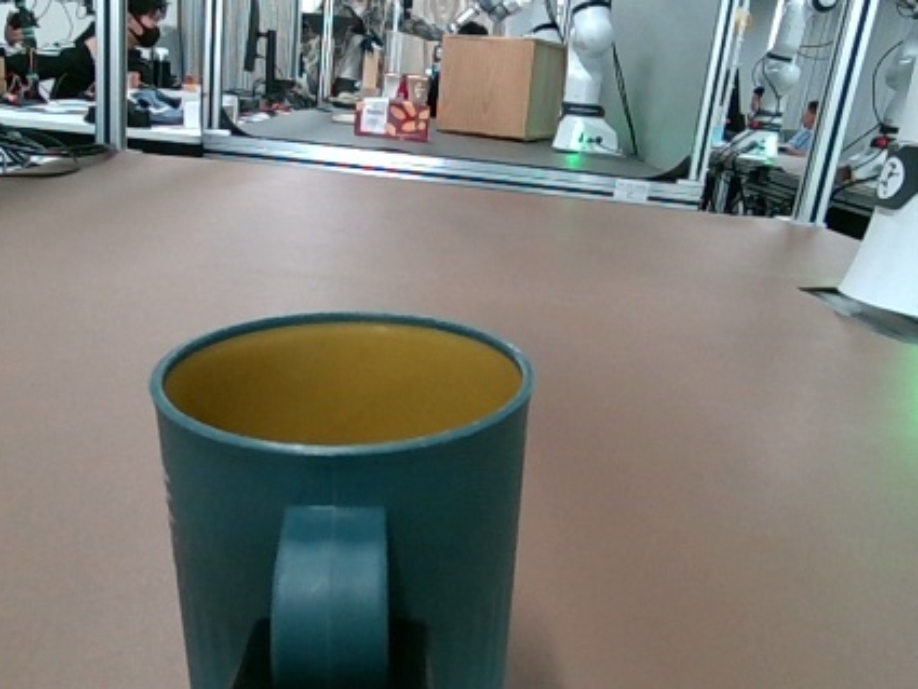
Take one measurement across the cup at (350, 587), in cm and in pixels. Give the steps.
Actual span ≈ 6.6 cm
Endpoints: (180, 587), (510, 587)
Apparent span = 510 - 180 = 330 px
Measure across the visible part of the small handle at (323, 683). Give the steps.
Actual span ≈ 1.6 cm
Endpoints: (275, 683), (385, 683)
Apparent span = 385 - 275 = 110 px
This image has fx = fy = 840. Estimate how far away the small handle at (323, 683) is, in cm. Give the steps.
Distance = focal length · actual span / apparent span = 840 · 1.6 / 110 = 12.2 cm
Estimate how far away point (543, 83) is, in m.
2.54
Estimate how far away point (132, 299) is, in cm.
56.4
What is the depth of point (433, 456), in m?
0.14
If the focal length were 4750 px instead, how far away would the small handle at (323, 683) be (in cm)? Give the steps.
Distance = focal length · actual span / apparent span = 4750 · 1.6 / 110 = 69.1 cm
